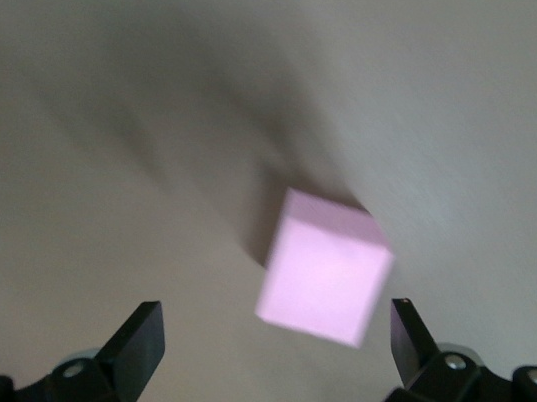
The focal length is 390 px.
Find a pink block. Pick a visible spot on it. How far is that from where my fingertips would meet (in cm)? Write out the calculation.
Where the fingertips would meet: pixel (277, 304), depth ≈ 16.4 cm
Pink block: pixel (331, 256), depth ≈ 21.2 cm
Forward = object depth − fingertip depth = 21.2 − 16.4 = 4.8 cm
Right of the fingertips ≈ 2.6 cm
Down from the fingertips ≈ -0.9 cm
Straight-line distance = √(forward² + right² + down²) = √(4.8² + 2.6² + (-0.9)²) = 5.5 cm
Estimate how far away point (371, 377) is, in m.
0.297
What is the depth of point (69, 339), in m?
0.290
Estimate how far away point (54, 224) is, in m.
0.271
